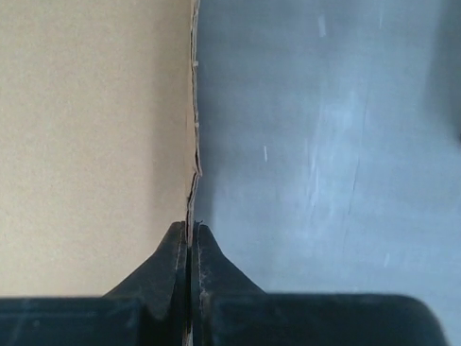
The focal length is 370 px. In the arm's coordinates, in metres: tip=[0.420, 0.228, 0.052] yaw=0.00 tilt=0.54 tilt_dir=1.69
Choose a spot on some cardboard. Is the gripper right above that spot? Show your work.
Cardboard: at (48, 165)
Where the gripper would land: (194, 197)
Offset right in the picture ~ -0.074 m
Offset up in the picture ~ 0.015 m
Picture right, in the arm's axes = (cos(yaw), sin(yaw)) = (cos(0.00), sin(0.00)) = (1.000, 0.000)
Picture up, in the arm's axes = (-sin(yaw), cos(yaw)) = (0.000, 1.000)
Move = offset right * picture right + offset up * picture up = -0.074 * (1.000, 0.000) + 0.015 * (0.000, 1.000) = (-0.074, 0.015) m
New position = tip + move = (0.420, 0.228) + (-0.074, 0.015) = (0.346, 0.243) m
Length of the move = sqrt((-0.074)**2 + 0.015**2) = 0.076 m
Lined up (within 0.02 m)? 0.076 >= 0.02, so no
